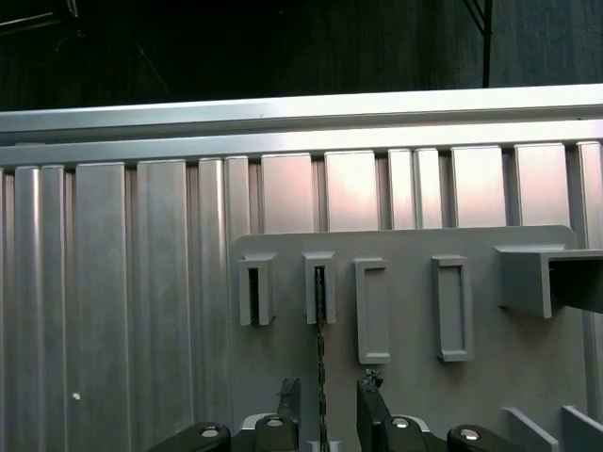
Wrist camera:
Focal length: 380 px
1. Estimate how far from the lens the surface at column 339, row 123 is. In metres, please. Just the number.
0.237
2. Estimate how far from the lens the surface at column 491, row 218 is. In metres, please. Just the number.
0.230
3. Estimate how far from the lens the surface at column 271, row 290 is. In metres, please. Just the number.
0.219
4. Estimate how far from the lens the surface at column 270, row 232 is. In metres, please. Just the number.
0.232
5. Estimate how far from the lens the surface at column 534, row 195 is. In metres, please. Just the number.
0.231
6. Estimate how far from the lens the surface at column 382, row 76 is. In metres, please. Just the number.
1.067
